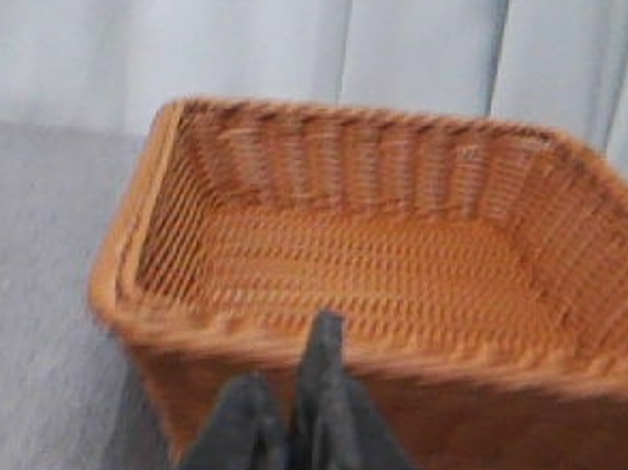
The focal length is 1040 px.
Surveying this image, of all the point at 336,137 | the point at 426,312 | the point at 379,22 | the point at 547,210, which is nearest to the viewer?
the point at 426,312

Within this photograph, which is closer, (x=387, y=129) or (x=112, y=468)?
(x=112, y=468)

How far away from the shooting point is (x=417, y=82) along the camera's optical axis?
78.5 centimetres

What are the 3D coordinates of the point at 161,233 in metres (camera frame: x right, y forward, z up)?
(-0.063, 0.433, 0.000)

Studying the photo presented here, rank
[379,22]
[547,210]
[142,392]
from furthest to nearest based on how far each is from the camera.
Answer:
[379,22], [547,210], [142,392]

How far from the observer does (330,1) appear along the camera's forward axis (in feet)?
2.50

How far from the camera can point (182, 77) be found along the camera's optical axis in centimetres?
78.6

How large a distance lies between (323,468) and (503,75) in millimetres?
714

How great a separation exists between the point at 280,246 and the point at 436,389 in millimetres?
253

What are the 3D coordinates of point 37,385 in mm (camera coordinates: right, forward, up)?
(-106, 402, -58)

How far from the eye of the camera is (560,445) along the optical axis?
0.34m

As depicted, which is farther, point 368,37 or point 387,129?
point 368,37

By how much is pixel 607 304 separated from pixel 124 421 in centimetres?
22.0

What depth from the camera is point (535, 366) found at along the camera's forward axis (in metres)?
0.31

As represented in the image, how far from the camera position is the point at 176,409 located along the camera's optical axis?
33.1 cm

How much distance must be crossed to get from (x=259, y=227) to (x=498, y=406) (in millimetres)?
285

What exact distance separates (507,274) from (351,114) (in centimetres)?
14.1

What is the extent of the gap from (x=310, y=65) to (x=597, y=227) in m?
0.33

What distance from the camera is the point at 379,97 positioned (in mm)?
788

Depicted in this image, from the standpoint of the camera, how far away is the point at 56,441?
367 mm

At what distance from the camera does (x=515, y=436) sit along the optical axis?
1.090ft

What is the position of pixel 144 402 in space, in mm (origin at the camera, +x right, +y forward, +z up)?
(-64, 398, -64)

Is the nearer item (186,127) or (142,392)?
(142,392)
